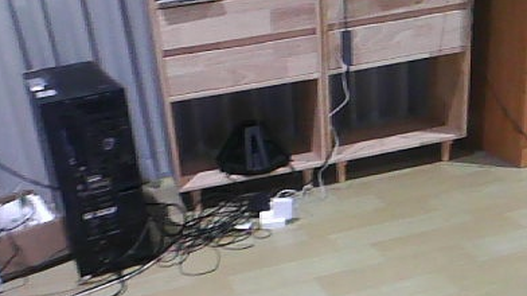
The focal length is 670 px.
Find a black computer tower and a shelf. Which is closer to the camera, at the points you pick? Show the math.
Black computer tower: pixel (89, 163), depth ≈ 199.8 cm
Shelf: pixel (301, 55), depth ≈ 235.4 cm
Depths: 199.8 < 235.4
Closer to the camera: black computer tower
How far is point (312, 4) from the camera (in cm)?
229.6
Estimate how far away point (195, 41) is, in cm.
224.7
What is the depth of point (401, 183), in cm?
256.6
